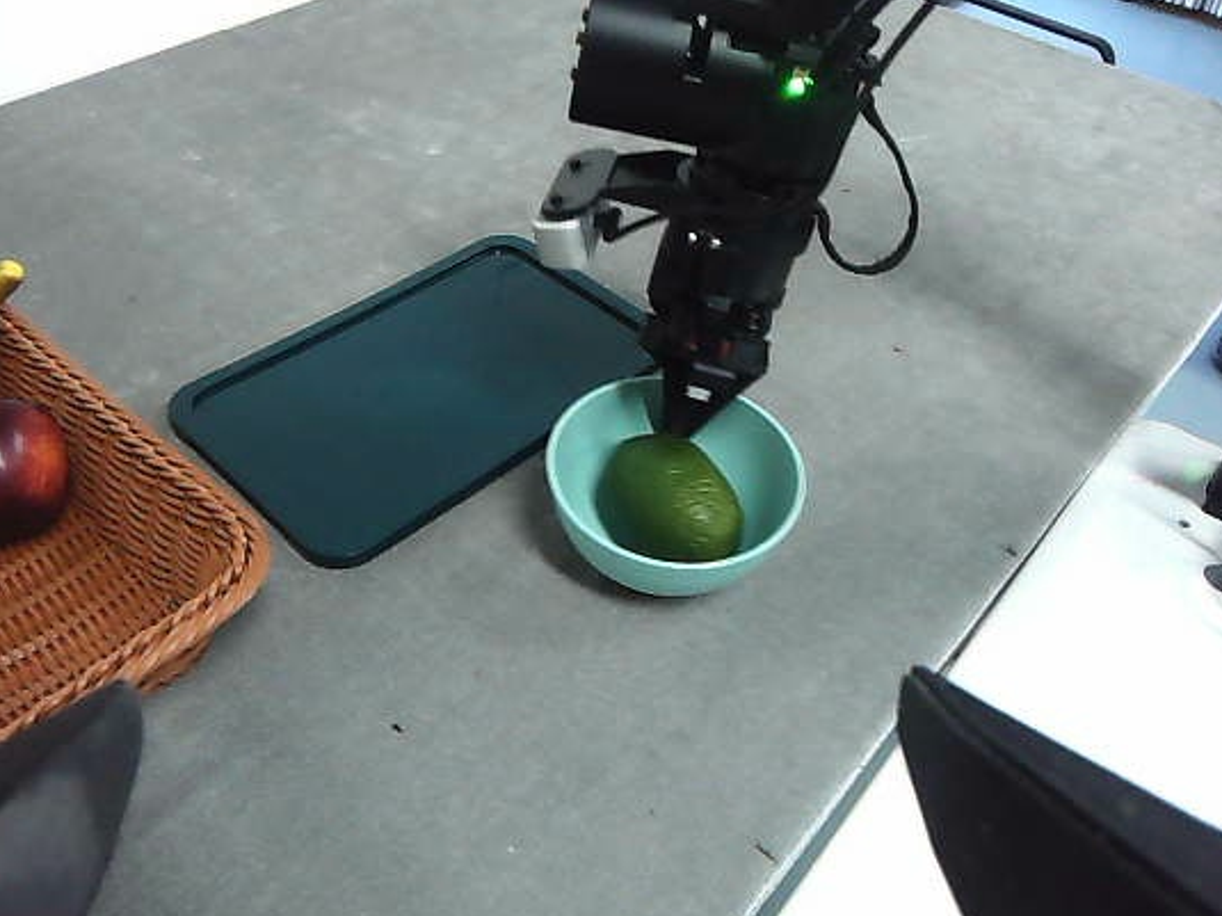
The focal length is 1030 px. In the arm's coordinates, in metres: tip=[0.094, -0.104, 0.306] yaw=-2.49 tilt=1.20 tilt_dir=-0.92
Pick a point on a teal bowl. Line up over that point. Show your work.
Teal bowl: pixel (764, 540)
Going straight down, the gripper lands: below the image
Error right in the image ≈ 0.111 m
Error up in the image ≈ 0.261 m
Image right, in the arm's axes = (cos(yaw), sin(yaw)) = (cos(-2.49), sin(-2.49)) = (-0.795, -0.606)
Image up, in the arm's axes = (-sin(yaw), cos(yaw)) = (0.606, -0.795)
Move = error right * image right + error up * image up = 0.111 * (-0.795, -0.606) + 0.261 * (0.606, -0.795) = (0.070, -0.275) m
New position = tip + move = (0.094, -0.104) + (0.070, -0.275) = (0.164, -0.379) m
Length of the move = sqrt(0.070^2 + (-0.275)^2) = 0.284 m
Already lined up (within 0.02 m)? 0.284 >= 0.02, so no
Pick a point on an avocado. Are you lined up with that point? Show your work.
Avocado: pixel (670, 496)
Going straight down, the gripper lands: below the image
Error right in the image ≈ 0.068 m
Error up in the image ≈ 0.276 m
Image right, in the arm's axes = (cos(yaw), sin(yaw)) = (cos(-2.49), sin(-2.49)) = (-0.795, -0.606)
Image up, in the arm's axes = (-sin(yaw), cos(yaw)) = (0.606, -0.795)
Move = error right * image right + error up * image up = 0.068 * (-0.795, -0.606) + 0.276 * (0.606, -0.795) = (0.113, -0.261) m
New position = tip + move = (0.094, -0.104) + (0.113, -0.261) = (0.207, -0.365) m
Length of the move = sqrt(0.113^2 + (-0.261)^2) = 0.284 m
Lined up (within 0.02 m)? 0.284 >= 0.02, so no
